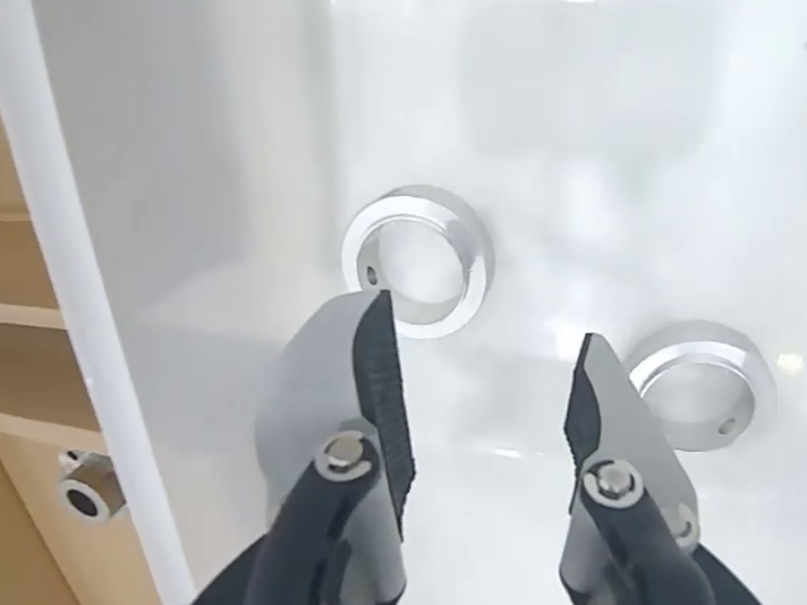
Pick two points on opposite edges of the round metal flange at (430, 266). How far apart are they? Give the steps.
Physical size: about 4.8 cm
Opposite edges: (365, 208), (478, 308)
Size in pixels = sqrt((478 - 365)^2 + (308 - 208)^2) = 151 px
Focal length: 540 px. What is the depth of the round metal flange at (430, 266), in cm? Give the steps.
Depth = focal length * physical size / size in pixels = 540 * 4.8 / 151 = 17.2 cm
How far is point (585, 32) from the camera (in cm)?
14.6
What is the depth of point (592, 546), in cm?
8.5
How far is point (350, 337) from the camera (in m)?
0.097
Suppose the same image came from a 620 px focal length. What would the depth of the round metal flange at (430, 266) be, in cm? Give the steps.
Depth = focal length * physical size / size in pixels = 620 * 4.8 / 151 = 19.7 cm
